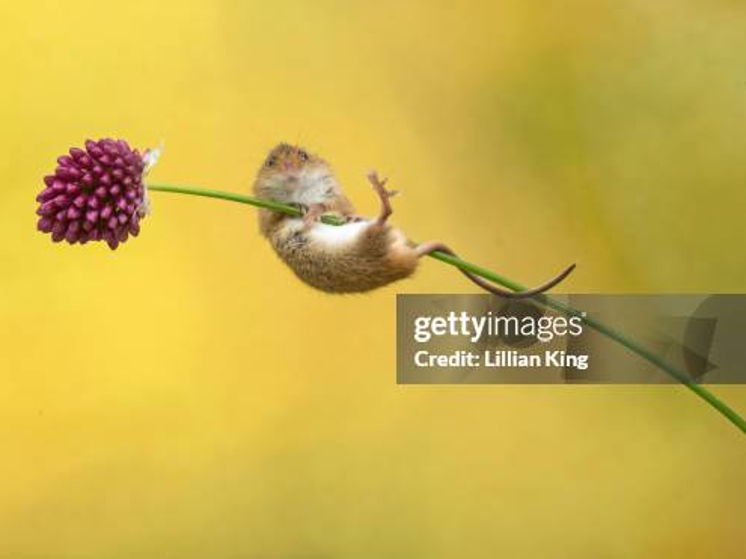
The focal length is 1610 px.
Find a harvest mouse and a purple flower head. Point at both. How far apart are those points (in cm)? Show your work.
Harvest mouse: pixel (350, 240), depth: about 45.8 cm
Purple flower head: pixel (95, 193), depth: about 42.4 cm
Offset in the image plane: about 6.9 cm
Depth offset = 45.8 - 42.4 = 3.4 cm
Total distance = sqrt(offset in the image plane^2 + depth offset^2) = sqrt(6.9^2 + 3.4^2) = 7.7 cm
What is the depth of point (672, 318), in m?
0.541
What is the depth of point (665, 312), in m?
0.545
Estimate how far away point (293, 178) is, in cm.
48.1
